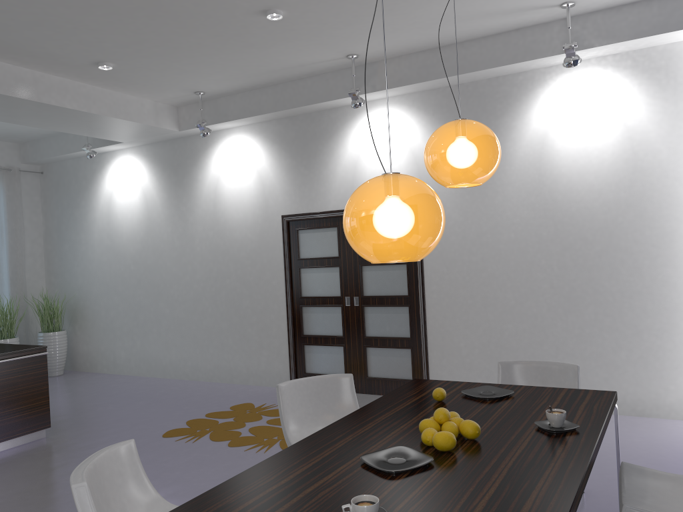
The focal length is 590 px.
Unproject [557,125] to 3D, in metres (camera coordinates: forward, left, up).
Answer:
(5.46, -1.99, 1.21)

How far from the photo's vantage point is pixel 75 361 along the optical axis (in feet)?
29.5

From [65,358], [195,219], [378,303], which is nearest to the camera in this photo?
[378,303]

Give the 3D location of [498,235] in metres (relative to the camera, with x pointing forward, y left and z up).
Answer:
(5.76, -1.53, 0.20)

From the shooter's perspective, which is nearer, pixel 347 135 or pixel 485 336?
pixel 485 336

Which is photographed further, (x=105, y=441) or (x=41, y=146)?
(x=41, y=146)

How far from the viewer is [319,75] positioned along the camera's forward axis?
20.9 ft

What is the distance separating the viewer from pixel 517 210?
566cm

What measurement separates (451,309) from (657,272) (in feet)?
6.21

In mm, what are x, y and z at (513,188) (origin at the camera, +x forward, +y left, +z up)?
(5675, -1648, 650)

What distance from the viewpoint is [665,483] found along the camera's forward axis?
2.62 metres

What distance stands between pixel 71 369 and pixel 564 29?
26.6 feet

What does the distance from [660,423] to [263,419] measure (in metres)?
3.53

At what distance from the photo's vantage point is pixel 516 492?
73.7 inches

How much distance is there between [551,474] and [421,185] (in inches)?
42.2

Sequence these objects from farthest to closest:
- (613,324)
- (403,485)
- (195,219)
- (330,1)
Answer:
(195,219)
(613,324)
(330,1)
(403,485)

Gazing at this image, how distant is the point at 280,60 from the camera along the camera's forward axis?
5816 mm

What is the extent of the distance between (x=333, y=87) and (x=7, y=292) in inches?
231

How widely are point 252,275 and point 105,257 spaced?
2.69 metres

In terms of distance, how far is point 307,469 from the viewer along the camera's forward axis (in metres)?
2.17

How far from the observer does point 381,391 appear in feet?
21.2

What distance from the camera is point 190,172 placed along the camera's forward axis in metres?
7.72
